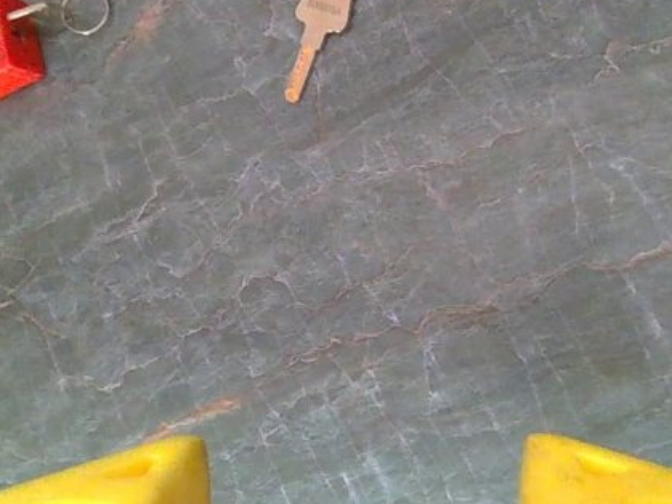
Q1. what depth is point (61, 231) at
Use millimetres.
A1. 290 mm

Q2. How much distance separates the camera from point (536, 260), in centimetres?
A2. 21.6 cm

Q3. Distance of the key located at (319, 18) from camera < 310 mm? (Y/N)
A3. Y

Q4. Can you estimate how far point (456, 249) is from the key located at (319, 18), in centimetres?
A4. 10.5 cm

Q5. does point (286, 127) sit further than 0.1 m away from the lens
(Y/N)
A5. Y

